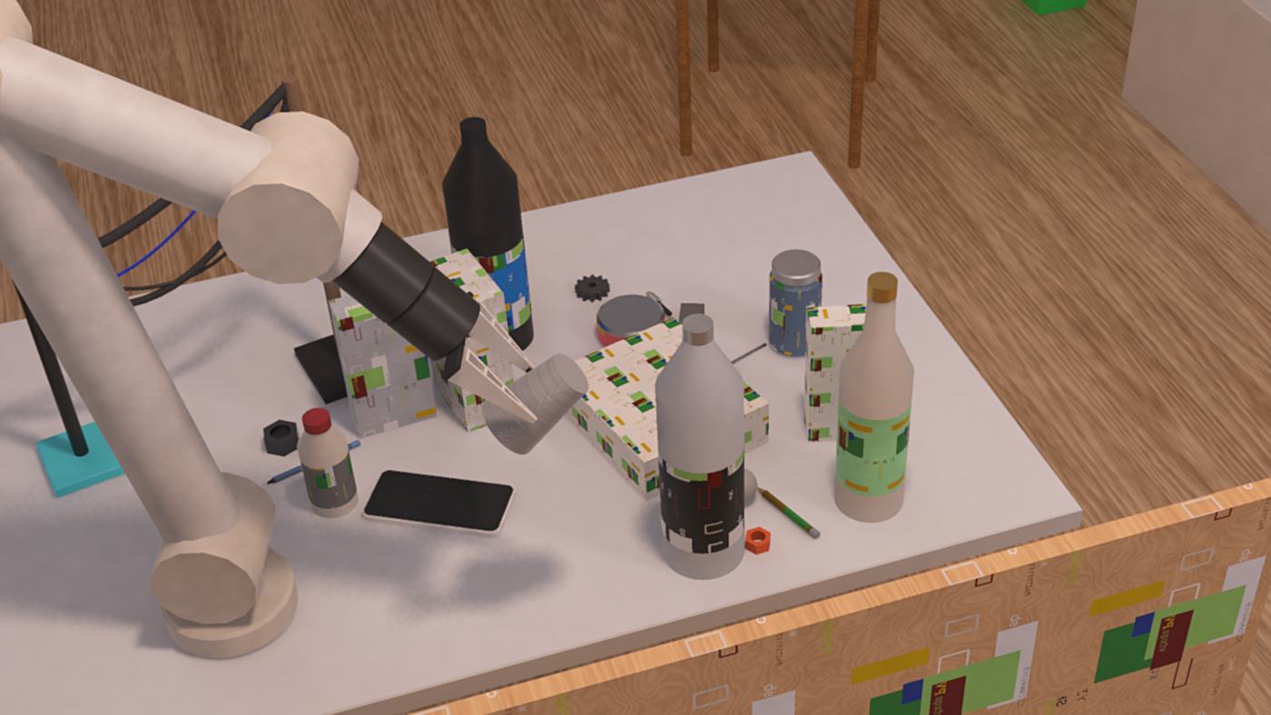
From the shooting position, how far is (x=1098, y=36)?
4.085 m

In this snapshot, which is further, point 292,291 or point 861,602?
point 292,291

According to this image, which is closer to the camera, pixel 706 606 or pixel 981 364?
pixel 706 606

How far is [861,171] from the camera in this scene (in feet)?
12.035

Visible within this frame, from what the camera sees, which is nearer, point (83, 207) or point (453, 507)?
point (453, 507)

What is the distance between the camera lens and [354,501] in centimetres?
184.8

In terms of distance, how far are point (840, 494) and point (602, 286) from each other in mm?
488

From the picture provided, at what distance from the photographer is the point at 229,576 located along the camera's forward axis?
1.627 meters

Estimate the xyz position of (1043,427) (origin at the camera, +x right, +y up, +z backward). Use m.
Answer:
(0.740, -0.128, -2.999)

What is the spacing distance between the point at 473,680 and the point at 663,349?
0.480 metres

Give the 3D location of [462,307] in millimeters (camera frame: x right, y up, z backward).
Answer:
(-155, 45, -1483)

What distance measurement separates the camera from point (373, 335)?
1859mm

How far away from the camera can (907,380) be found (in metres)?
1.689

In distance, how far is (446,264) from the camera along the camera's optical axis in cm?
189.4

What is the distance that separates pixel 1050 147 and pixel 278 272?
2.634 m

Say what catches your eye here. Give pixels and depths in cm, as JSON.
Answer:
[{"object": "can", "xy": [626, 318], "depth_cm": 203.9}, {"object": "gear", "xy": [592, 288], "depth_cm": 212.9}]

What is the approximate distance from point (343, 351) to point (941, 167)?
2.113 meters

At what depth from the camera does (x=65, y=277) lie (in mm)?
1421
